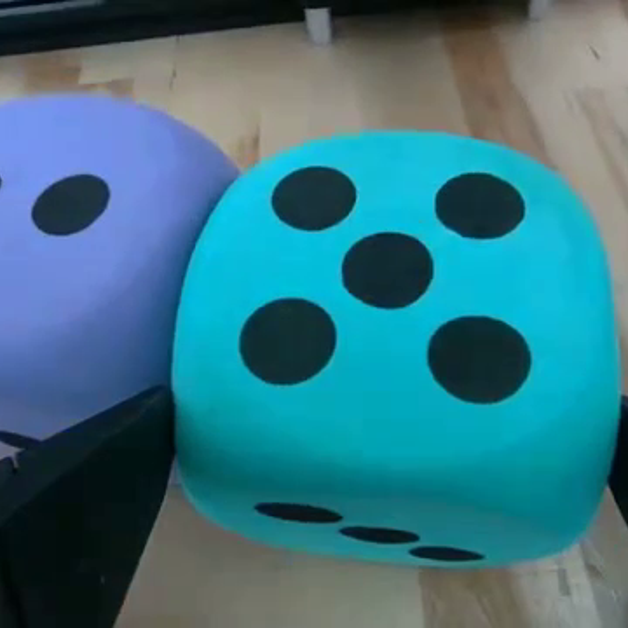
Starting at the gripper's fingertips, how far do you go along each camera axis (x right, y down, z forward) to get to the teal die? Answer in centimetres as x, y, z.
(-0.1, -1.3, -1.4)
